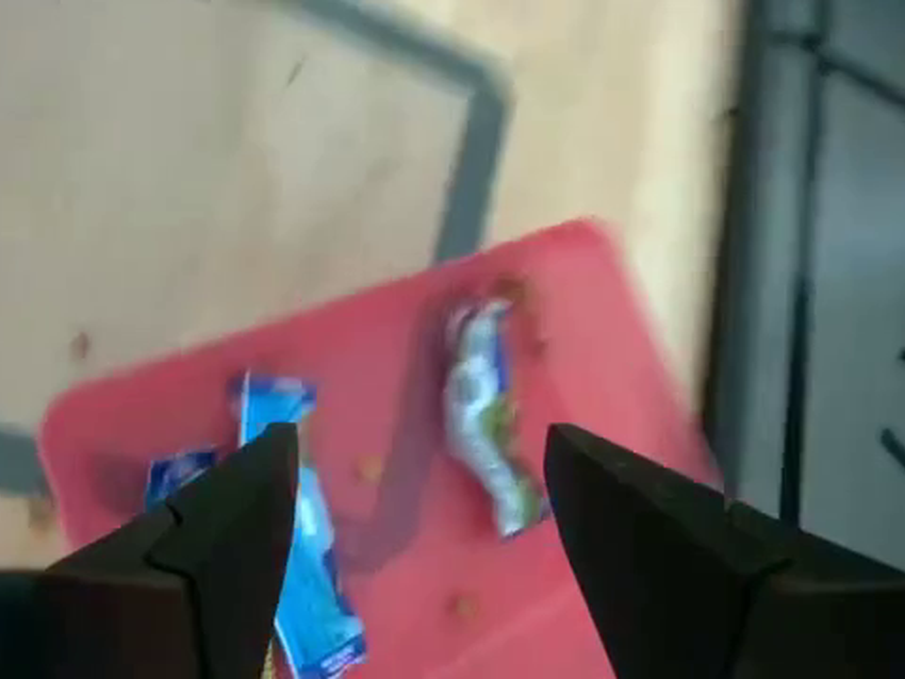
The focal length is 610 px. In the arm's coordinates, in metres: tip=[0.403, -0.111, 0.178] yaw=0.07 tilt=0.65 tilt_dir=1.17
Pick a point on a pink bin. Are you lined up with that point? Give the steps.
Pink bin: at (598, 321)
Spot straight below the gripper: (259, 462)
Error right in the picture ≈ 0.183 m
Error up in the picture ≈ 0.078 m
Picture right, in the arm's axes = (cos(yaw), sin(yaw)) = (cos(0.07), sin(0.07)) = (0.998, 0.070)
Picture up, in the arm's axes = (-sin(yaw), cos(yaw)) = (-0.070, 0.998)
Move = error right · picture right + error up · picture up = 0.183 · (0.998, 0.070) + 0.078 · (-0.070, 0.998) = (0.177, 0.091) m
New position = tip + move = (0.403, -0.111) + (0.177, 0.091) = (0.580, -0.020) m
Distance to move = √(0.177² + 0.091²) = 0.199 m
Lined up (within 0.02 m)? 0.199 ≥ 0.02, so no
